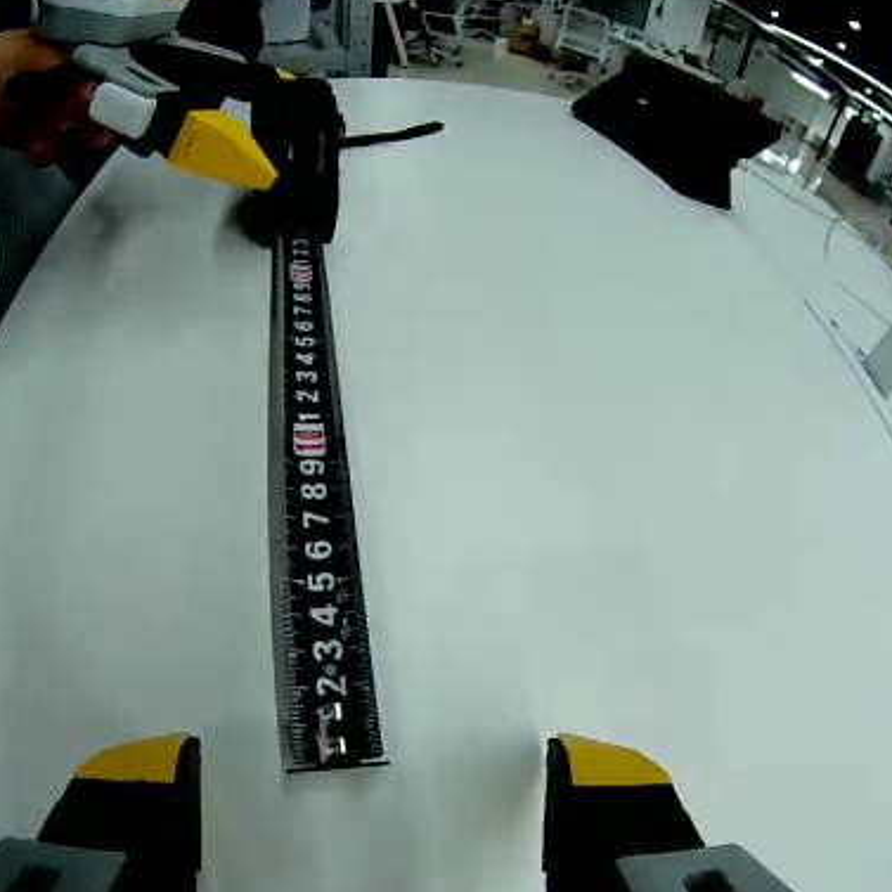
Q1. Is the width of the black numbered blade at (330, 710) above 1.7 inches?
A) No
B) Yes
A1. A)

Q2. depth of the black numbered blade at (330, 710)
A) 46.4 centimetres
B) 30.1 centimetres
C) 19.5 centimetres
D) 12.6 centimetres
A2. D)

